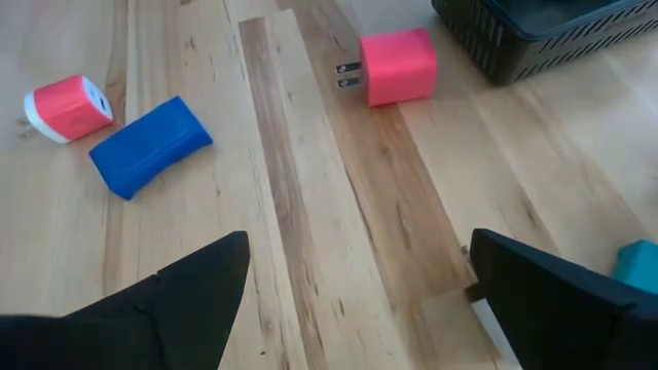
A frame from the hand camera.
If I put my fingers on the left side of the red charger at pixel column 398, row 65, from the camera's view, are they between the red charger and the teal block at pixel column 635, row 268?
(A) yes (B) no
-> B
For a vector drawn from the teal block at pixel column 635, row 268 to the red charger in image coordinates, does its horizontal component point left or right?
(A) left (B) right
-> A
After a quarter turn clockwise of the image, which of the teal block at pixel column 635, row 268 or the red charger lies closer to the right edge?
(A) the teal block (B) the red charger
-> B
With pixel rows counted downward from the top edge, which has the larger row number, the red charger or the teal block at pixel column 635, row 268?
(A) the teal block (B) the red charger
-> A
